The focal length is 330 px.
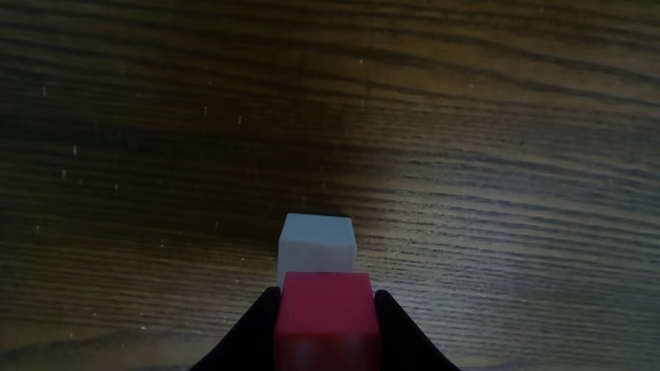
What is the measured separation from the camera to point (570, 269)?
14.0cm

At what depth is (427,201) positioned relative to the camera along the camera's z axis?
0.133m

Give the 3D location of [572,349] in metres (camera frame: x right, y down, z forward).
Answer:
(0.112, 0.074, 0.149)

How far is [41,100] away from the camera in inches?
4.86

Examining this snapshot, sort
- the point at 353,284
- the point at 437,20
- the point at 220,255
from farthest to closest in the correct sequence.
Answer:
1. the point at 220,255
2. the point at 437,20
3. the point at 353,284

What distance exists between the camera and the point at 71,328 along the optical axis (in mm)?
147

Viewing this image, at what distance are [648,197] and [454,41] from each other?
101mm

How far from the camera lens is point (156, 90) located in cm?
12.3

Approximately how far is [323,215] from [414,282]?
0.049 m

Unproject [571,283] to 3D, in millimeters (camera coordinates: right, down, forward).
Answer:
(106, 42, 141)

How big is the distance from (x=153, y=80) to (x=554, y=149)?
154mm

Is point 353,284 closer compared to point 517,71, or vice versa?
point 353,284

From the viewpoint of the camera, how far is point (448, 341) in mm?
148

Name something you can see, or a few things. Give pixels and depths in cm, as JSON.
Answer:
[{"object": "red cube", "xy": [325, 318], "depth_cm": 8.0}, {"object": "pale grey-white cube", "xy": [318, 242], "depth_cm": 10.7}]

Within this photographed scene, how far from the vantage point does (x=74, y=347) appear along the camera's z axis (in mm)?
149

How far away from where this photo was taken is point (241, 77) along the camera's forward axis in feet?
0.400

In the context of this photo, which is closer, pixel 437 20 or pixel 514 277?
pixel 437 20

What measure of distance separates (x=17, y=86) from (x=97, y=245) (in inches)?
2.61
